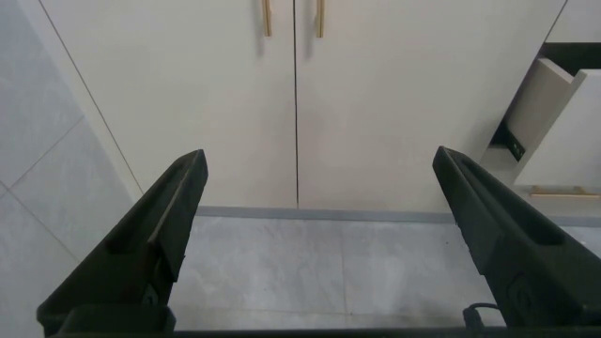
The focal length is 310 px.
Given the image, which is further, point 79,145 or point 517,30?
point 79,145

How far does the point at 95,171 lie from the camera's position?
0.608m

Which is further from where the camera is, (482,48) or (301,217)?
(301,217)

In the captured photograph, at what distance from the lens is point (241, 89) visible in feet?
1.706

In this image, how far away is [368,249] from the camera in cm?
80.8

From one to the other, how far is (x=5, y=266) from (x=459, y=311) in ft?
2.852

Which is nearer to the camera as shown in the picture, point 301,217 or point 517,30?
point 517,30

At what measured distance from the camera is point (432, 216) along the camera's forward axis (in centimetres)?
81.0

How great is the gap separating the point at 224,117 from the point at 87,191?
0.311m

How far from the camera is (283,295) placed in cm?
72.3

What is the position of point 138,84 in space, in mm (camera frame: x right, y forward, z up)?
(-280, 525, 152)

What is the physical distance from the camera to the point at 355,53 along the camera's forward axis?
47.2cm

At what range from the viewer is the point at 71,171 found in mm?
556

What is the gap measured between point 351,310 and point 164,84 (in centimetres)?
60.9

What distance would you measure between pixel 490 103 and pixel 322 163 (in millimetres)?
317

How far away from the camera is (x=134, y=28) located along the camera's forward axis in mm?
462

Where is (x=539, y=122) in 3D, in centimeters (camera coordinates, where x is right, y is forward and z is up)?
(39.5, 50.4, 8.2)

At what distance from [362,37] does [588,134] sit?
393mm

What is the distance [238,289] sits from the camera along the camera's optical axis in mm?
730

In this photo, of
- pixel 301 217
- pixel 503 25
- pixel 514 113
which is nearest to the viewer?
pixel 503 25

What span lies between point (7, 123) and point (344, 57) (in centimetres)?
51.1

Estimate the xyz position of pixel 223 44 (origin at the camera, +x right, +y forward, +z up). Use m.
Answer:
(-0.120, 0.470, 0.196)

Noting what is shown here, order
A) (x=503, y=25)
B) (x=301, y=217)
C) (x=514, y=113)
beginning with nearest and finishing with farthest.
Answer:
1. (x=503, y=25)
2. (x=514, y=113)
3. (x=301, y=217)
